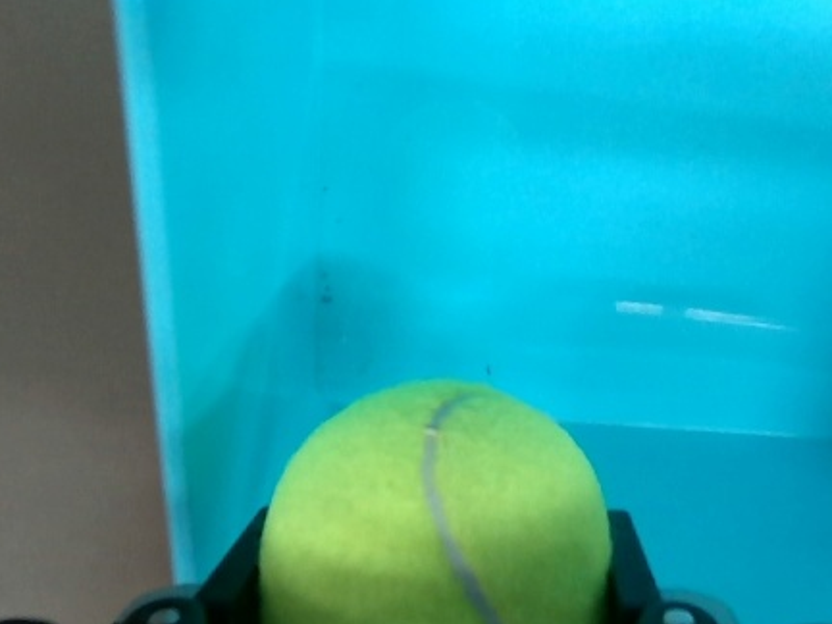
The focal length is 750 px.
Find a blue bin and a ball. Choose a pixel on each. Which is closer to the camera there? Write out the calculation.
Blue bin: pixel (682, 126), depth ≈ 21.5 cm
Ball: pixel (436, 534), depth ≈ 11.8 cm
Compare the depths: 11.8 < 21.5
Closer to the camera: ball
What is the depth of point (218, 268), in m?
0.145
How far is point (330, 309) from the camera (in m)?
0.236
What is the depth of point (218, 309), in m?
0.147
